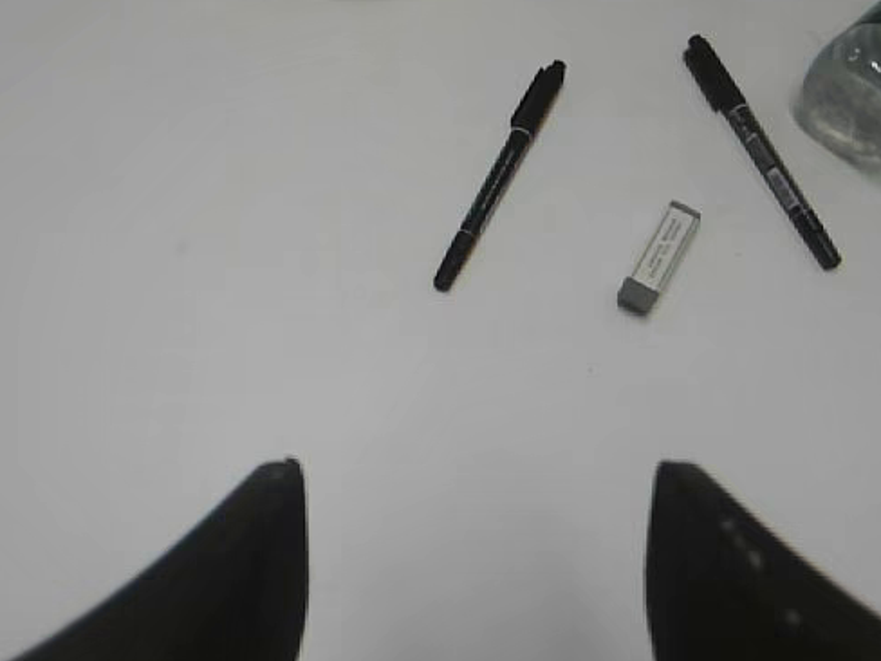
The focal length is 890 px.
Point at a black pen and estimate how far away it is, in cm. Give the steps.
Location: (703, 62)
Edge pixels: (689, 42), (835, 267)
Span in pixels = sqrt((835 - 689)^2 + (267 - 42)^2) = 268 px
Actual span: about 13.6 cm
Depth = focal length * actual span / span in pixels = 890 * 13.6 / 268 = 45.2 cm
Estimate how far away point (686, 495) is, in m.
0.105
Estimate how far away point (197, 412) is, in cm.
35.1
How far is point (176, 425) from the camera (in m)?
0.348
